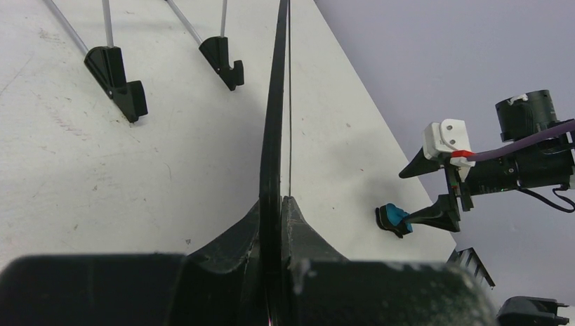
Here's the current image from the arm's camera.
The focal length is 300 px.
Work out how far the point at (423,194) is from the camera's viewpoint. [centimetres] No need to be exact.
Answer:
66
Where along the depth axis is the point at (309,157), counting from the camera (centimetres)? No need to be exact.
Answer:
45
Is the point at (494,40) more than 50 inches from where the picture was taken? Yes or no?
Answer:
No.
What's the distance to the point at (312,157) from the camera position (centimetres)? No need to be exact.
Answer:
45
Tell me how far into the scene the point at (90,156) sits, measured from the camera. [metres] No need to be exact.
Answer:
0.25
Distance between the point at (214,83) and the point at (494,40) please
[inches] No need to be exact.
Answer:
22
